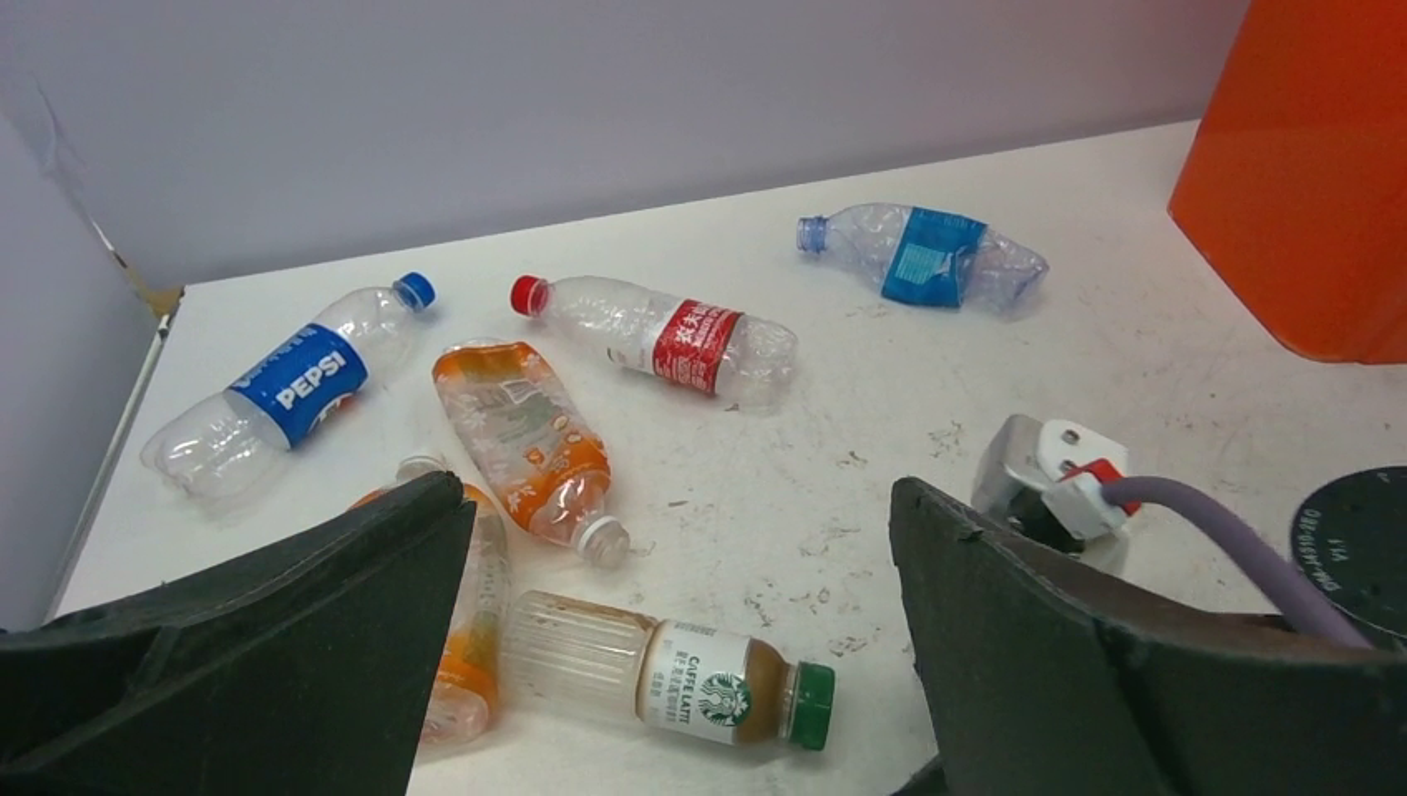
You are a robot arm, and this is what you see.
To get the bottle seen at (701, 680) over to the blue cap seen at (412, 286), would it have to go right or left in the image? Left
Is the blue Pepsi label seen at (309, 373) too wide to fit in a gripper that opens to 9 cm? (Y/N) N
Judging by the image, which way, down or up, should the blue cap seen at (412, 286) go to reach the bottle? Down
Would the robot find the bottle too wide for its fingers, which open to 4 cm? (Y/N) Y
